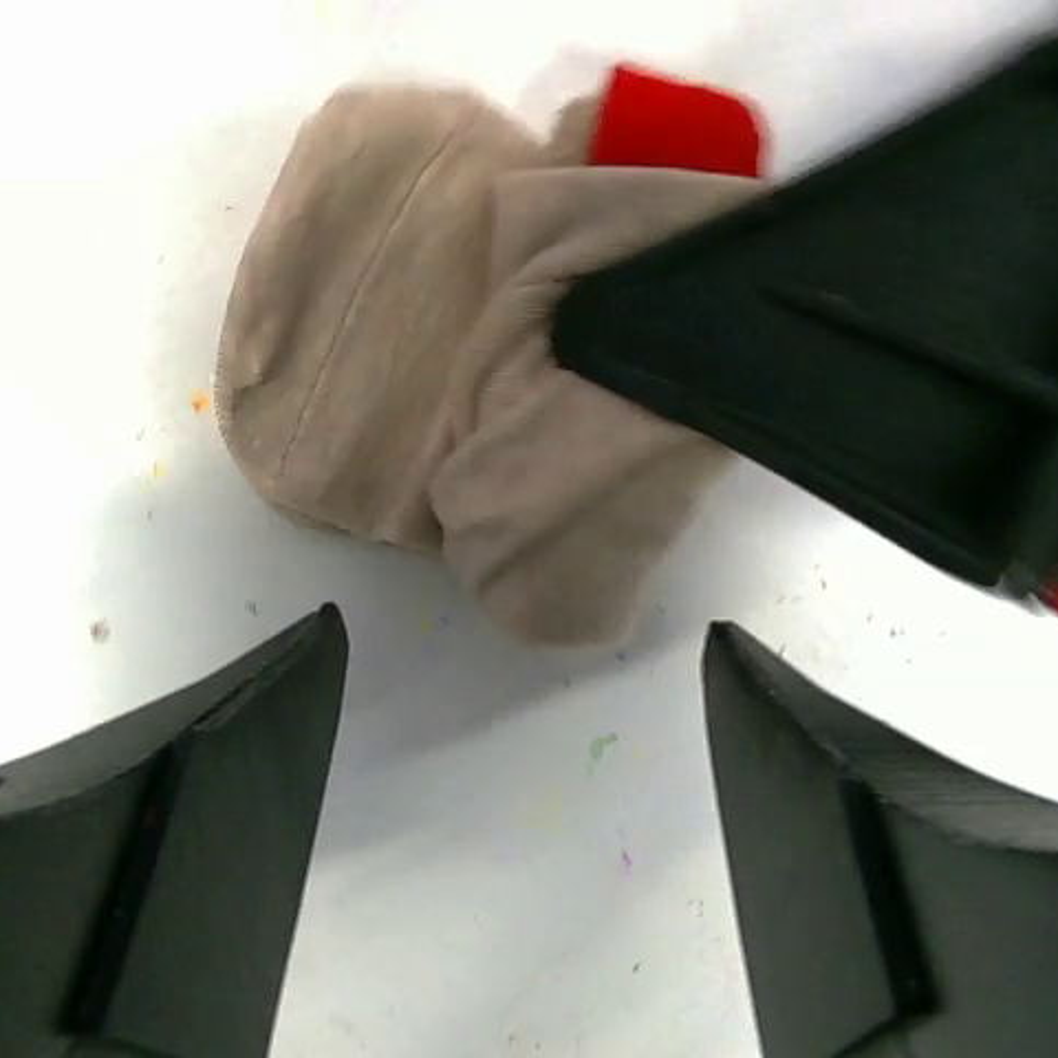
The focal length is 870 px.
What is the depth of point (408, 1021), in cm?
18.7
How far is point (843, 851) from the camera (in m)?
0.079
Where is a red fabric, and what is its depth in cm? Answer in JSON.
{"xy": [657, 122], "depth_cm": 13.3}
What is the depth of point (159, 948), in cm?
8.1
